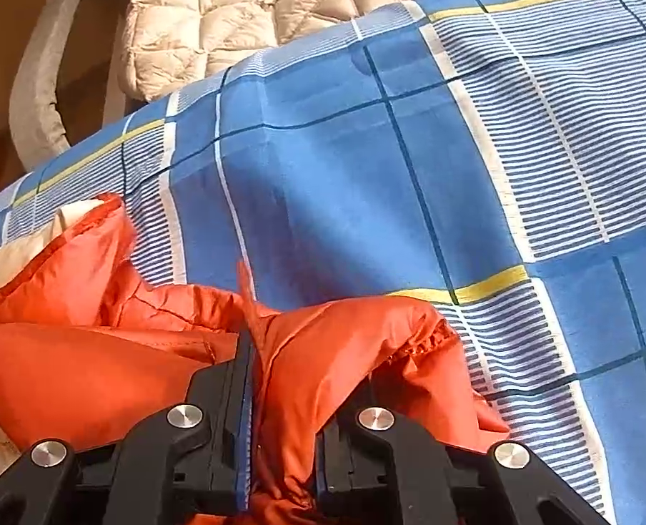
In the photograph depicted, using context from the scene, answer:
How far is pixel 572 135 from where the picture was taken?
175 millimetres

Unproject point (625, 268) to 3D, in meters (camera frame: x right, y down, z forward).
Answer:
(0.126, 0.005, 0.151)

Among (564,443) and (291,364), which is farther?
(564,443)

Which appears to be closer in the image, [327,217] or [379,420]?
[379,420]

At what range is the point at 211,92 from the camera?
26.1cm

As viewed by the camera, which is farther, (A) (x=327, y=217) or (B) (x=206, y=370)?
(A) (x=327, y=217)

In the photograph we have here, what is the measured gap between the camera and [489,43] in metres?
0.20

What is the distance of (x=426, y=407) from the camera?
0.329ft

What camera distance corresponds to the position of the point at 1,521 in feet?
0.15

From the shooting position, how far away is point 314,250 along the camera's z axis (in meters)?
0.20

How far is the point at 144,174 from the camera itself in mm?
253

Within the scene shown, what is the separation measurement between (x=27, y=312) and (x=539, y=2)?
12.78 inches

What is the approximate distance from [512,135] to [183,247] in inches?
6.88

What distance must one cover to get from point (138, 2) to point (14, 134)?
0.24 metres

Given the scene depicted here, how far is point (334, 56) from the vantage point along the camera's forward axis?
0.24 meters

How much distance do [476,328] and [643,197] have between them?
9.7 cm

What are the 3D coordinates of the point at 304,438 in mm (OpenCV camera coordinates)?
(-3, 35, 83)

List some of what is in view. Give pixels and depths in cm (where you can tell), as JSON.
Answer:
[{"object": "jacket", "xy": [53, 376]}, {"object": "bed", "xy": [603, 176], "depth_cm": 16.5}]
